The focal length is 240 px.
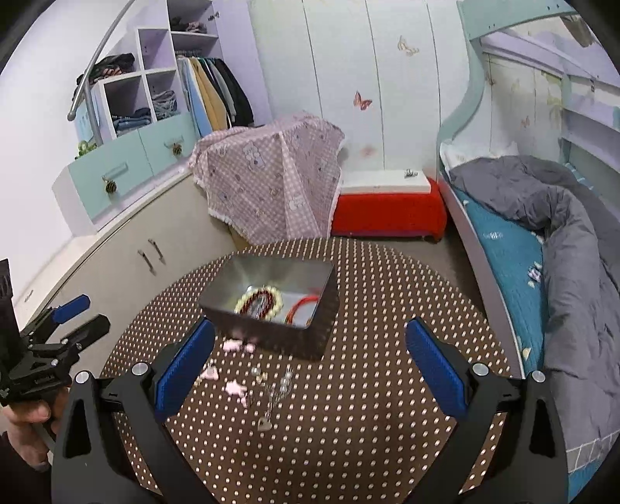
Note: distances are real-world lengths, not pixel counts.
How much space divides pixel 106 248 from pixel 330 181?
115.8cm

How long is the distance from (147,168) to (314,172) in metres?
0.819

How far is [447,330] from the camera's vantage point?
0.235 meters

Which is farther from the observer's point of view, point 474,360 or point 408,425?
point 474,360

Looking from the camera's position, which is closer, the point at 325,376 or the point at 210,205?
the point at 325,376

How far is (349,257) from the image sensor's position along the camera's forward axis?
370 mm

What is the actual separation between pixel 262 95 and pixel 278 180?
0.839 m

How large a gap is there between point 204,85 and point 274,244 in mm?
1161

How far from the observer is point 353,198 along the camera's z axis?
1366 mm

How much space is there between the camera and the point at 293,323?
0.948 ft

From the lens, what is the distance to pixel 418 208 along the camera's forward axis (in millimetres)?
1285

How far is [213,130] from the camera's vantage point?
1099 millimetres

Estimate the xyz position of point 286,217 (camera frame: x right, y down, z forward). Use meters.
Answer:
(-0.092, -0.150, 0.987)

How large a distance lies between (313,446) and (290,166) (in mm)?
911

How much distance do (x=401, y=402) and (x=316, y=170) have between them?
1183mm

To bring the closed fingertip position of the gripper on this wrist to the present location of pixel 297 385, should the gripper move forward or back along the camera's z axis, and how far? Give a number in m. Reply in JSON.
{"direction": "forward", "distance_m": 0.094}

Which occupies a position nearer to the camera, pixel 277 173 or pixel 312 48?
pixel 277 173

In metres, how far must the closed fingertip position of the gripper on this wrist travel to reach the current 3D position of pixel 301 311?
0.177

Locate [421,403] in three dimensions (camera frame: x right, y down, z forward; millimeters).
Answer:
(108, 145, 179)

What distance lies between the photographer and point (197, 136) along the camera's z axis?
3.498ft

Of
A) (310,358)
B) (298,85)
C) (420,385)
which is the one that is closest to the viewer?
(420,385)

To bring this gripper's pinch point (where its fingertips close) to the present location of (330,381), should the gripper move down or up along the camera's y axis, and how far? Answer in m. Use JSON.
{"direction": "down", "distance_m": 0.095}

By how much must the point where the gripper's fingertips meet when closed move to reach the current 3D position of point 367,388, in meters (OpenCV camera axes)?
(0.057, 0.098, 0.078)

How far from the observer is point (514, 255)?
635mm

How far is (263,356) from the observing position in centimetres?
25.9

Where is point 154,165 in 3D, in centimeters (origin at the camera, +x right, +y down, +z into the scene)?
(-69.5, -39.6, 86.1)

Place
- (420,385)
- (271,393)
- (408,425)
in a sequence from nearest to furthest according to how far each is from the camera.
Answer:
(408,425), (420,385), (271,393)
